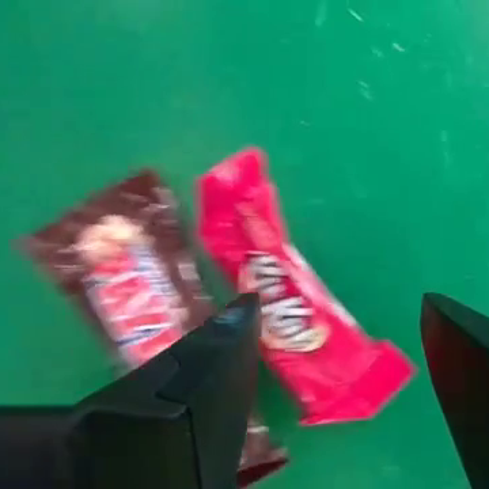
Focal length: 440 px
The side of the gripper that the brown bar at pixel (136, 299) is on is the left.
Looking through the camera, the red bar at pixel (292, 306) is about 0.13 m away.
